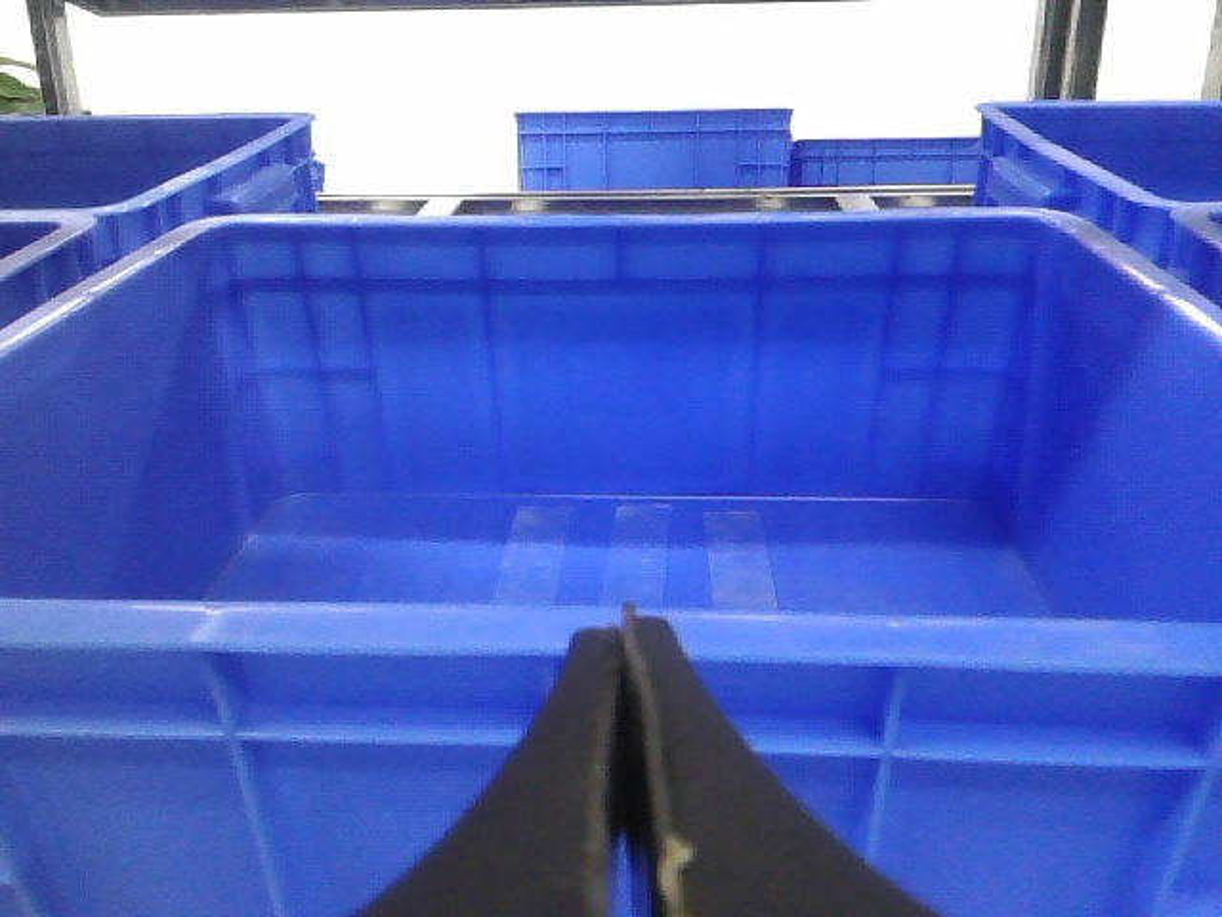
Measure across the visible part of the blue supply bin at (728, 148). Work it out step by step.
Real size ≈ 41.2 cm
Opposite edges: (520, 152), (789, 147)
Apparent size = √((789 − 520)² + (152 − 147)²) = 269 px
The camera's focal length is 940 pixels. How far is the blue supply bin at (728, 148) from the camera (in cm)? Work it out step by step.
Distance from the camera = focal length × real size / apparent size = 940 × 41.2 / 269 = 144.0 cm
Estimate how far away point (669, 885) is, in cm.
6.5
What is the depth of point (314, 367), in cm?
50.1
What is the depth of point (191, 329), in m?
0.447
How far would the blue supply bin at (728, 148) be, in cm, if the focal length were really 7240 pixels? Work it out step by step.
Distance from the camera = focal length × real size / apparent size = 7240 × 41.2 / 269 = 1108.9 cm
